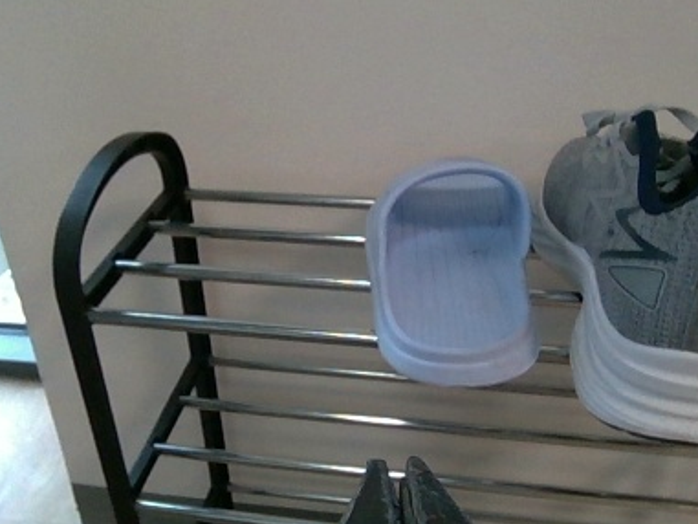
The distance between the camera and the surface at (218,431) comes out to 718mm.
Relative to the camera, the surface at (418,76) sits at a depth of 541mm.
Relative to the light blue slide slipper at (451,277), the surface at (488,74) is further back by 111mm.
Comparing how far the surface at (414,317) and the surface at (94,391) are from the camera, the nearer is the surface at (414,317).
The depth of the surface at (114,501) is 516mm.
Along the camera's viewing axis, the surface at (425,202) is 483mm out.
